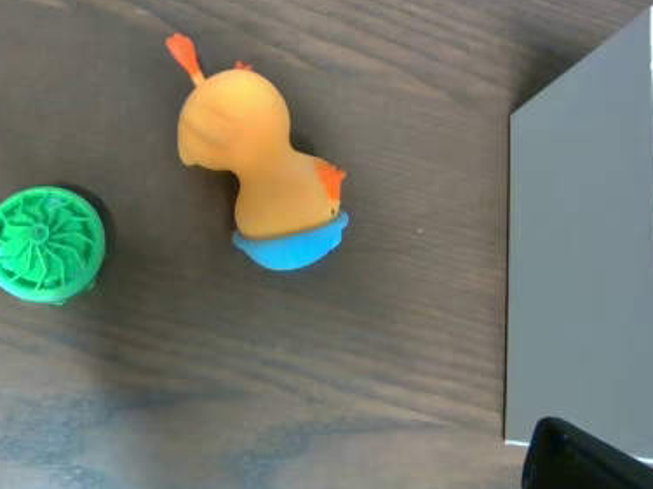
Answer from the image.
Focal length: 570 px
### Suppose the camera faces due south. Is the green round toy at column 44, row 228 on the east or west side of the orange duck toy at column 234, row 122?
East.

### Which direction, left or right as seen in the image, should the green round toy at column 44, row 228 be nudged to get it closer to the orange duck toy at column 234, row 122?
Right.

